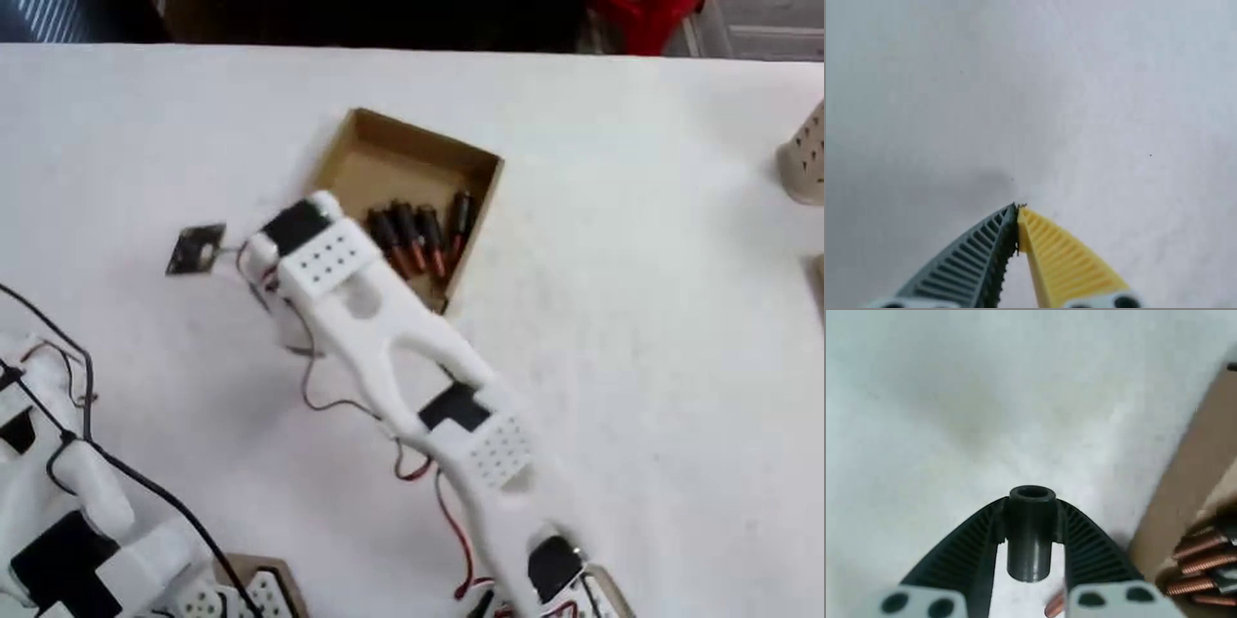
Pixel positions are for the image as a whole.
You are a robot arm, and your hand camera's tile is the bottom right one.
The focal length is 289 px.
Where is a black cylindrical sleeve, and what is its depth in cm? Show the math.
Location: (1031, 534)
Opposite edges: (1027, 582), (1033, 485)
Apparent size = √((1033 − 1027)² + (582 − 485)²) = 97 px
True size ≈ 4.1 cm
Distance from the camera = focal length × true size / apparent size = 289 × 4.1 / 97 = 12.2 cm
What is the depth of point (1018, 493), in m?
0.12
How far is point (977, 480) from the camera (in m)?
0.17
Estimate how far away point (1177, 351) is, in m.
0.13
